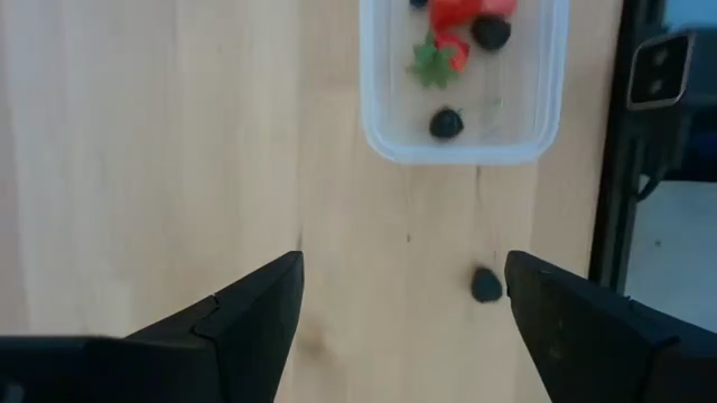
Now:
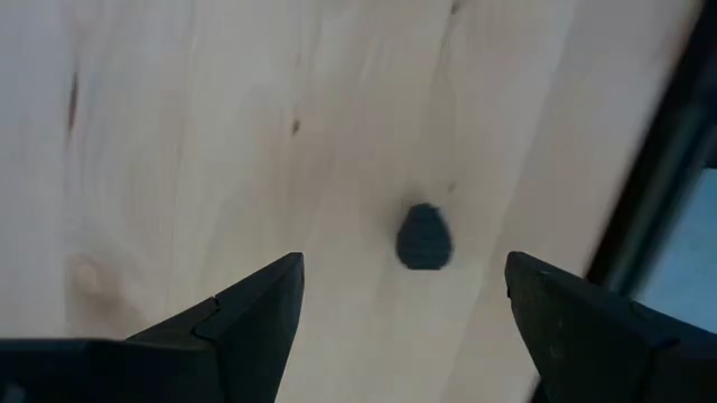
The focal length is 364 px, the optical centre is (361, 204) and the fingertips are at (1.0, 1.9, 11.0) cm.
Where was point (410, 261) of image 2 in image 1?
[480, 299]
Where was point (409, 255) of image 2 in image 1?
[479, 296]
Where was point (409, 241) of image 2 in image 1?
[478, 288]
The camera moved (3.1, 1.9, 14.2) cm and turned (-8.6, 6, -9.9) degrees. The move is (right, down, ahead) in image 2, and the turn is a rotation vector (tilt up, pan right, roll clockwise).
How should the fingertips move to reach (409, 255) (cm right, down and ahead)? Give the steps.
Match in image 1: (479, 296)
Lens distortion: small, but there's too little parallax to triangulate reliably
Depth by eye ≈ 14.8 cm
Right of the camera = (x - centre x) * depth / focal length = (409 - 361) * 14.8 / 364 = 2.0 cm
Down from the camera = (y - centre y) * depth / focal length = (255 - 204) * 14.8 / 364 = 2.1 cm
Offset = (right, down, depth) - fingertips = (2.0, 2.1, 14.8) - (1.0, 1.9, 11.0) = (1.0, 0.2, 3.8) cm
If I closed now, would that point be between the fingertips? no
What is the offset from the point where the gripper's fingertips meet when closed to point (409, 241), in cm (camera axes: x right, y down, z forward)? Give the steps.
Match in image 1: (478, 288)
Lens distortion: small
Corrected for the turn = (478, 288) rotated by (8.6, -6, 9.9) degrees = (424, 245)
Shift in x = 424 - 409 = 15 px
Pixels from centre = 424 - 361 = 63 px
Depth = (focal length * move right - pixels from centre * move ahead) / shift = (364 * 3.1 - 63 * 14.2) / 15 = (1128.4 - 894.6) / 15 = 233.8 / 15 = 15.6 cm
Right of the camera = (x - centre x) * depth / focal length = (409 - 361) * 15.6 / 364 = 2.1 cm
Down from the camera = (y - centre y) * depth / focal length = (241 - 204) * 15.6 / 364 = 1.6 cm
Offset = (right, down, depth) - fingertips = (2.1, 1.6, 15.6) - (1.0, 1.9, 11.0) = (1.1, -0.3, 4.6) cm
If I closed now, would that point be between the fingertips? no
